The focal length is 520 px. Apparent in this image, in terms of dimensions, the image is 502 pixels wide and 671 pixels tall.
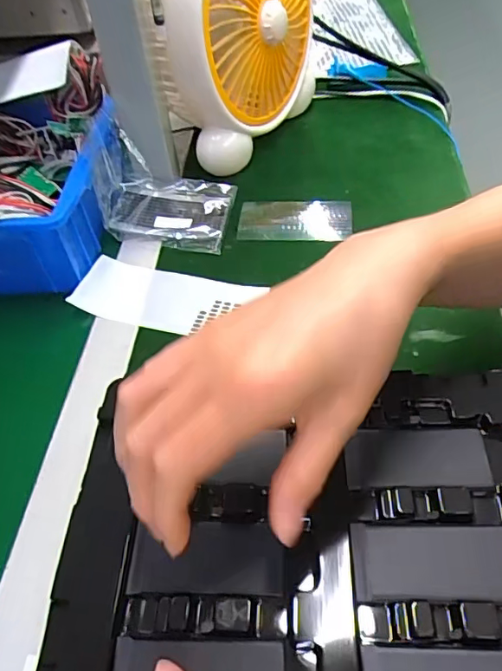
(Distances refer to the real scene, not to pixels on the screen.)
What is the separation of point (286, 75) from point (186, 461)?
50.8 cm

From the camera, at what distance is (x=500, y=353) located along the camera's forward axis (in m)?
0.397

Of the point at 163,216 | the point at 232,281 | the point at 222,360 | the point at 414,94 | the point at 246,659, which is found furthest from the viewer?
the point at 414,94

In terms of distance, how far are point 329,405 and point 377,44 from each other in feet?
2.375

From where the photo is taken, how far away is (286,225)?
0.497 metres

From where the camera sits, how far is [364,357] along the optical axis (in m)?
0.209

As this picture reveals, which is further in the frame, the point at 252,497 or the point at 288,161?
the point at 288,161

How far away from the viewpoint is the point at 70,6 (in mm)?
508

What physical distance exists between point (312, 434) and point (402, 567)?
0.320ft

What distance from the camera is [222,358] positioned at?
203mm

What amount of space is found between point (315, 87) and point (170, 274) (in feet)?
1.172

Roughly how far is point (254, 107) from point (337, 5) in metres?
0.366

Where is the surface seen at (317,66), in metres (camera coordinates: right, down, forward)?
(0.094, -0.380, 0.740)

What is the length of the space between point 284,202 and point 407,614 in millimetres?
385

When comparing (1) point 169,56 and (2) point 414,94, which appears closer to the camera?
(1) point 169,56

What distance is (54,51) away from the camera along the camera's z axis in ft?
1.545

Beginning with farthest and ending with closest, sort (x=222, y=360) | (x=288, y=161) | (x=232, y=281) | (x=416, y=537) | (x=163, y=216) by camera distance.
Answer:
(x=288, y=161) → (x=163, y=216) → (x=232, y=281) → (x=416, y=537) → (x=222, y=360)

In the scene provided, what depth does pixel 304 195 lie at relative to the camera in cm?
53.3

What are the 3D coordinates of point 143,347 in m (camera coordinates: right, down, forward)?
(-0.087, 0.009, 0.421)

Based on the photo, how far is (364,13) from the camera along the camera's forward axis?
2.669ft

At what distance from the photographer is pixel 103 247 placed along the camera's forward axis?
49.2 cm

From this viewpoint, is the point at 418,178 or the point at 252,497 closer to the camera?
the point at 252,497

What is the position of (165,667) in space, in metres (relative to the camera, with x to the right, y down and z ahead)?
(-0.037, 0.142, 0.225)
